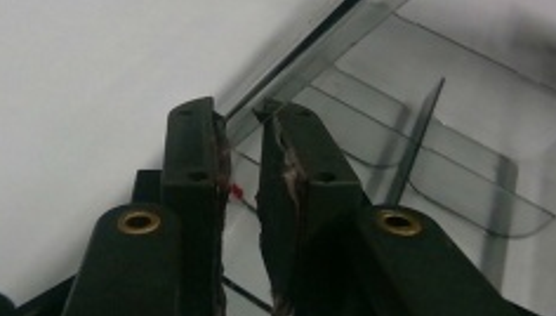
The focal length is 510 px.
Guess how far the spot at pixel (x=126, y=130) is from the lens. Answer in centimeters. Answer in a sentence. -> The spot at pixel (x=126, y=130) lies at roughly 22.0 cm from the camera.
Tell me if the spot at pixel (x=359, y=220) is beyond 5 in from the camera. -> No.
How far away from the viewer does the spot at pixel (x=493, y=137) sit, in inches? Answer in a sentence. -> Measured from the camera, the spot at pixel (x=493, y=137) is 11.7 in away.
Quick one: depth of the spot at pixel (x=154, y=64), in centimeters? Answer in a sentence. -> The distance between the lens and the spot at pixel (x=154, y=64) is 25.4 cm.
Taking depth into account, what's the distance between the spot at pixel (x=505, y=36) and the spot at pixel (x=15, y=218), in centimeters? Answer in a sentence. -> The estimated distance from the spot at pixel (x=15, y=218) to the spot at pixel (x=505, y=36) is 35.1 cm.
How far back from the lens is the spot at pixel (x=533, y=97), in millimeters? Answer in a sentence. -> From where the picture was taken, the spot at pixel (x=533, y=97) is about 276 mm away.
